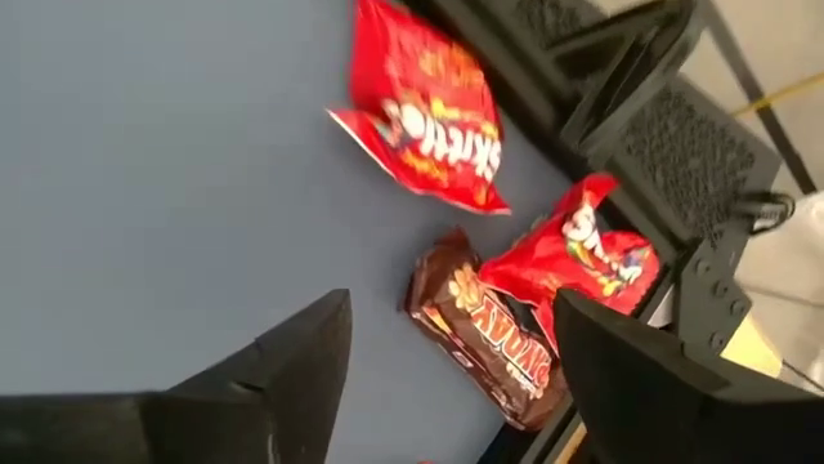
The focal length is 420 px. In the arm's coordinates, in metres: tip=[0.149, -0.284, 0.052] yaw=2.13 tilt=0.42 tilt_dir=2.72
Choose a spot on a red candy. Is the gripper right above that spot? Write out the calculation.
Red candy: pixel (421, 123)
Spot straight below the gripper: (389, 263)
Offset right in the picture ≈ 0.004 m
Offset up in the picture ≈ 0.051 m
Picture right, in the arm's axes = (cos(yaw), sin(yaw)) = (cos(2.13), sin(2.13)) = (-0.531, 0.848)
Picture up, in the arm's axes = (-sin(yaw), cos(yaw)) = (-0.848, -0.531)
Move = offset right × picture right + offset up × picture up = 0.004 × (-0.531, 0.848) + 0.051 × (-0.848, -0.531) = (-0.045, -0.024) m
Target = tip + move = (0.149, -0.284) + (-0.045, -0.024) = (0.104, -0.308) m
Distance to move = √((-0.045)² + (-0.024)²) = 0.051 m
Lined up (within 0.02 m)? 0.051 ≥ 0.02, so no
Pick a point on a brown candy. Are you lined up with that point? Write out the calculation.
Brown candy: pixel (458, 311)
Spot straight below the gripper: (389, 263)
Offset right in the picture ≈ 0.020 m
Offset up in the picture ≈ -0.016 m
Picture right, in the arm's axes = (cos(yaw), sin(yaw)) = (cos(2.13), sin(2.13)) = (-0.531, 0.848)
Picture up, in the arm's axes = (-sin(yaw), cos(yaw)) = (-0.848, -0.531)
Move = offset right × picture right + offset up × picture up = 0.020 × (-0.531, 0.848) + (-0.016) × (-0.848, -0.531) = (0.003, 0.025) m
Target = tip + move = (0.149, -0.284) + (0.003, 0.025) = (0.152, -0.259) m
Distance to move = √(0.003² + 0.025²) = 0.025 m
Lined up (within 0.02 m)? 0.025 ≥ 0.02, so no
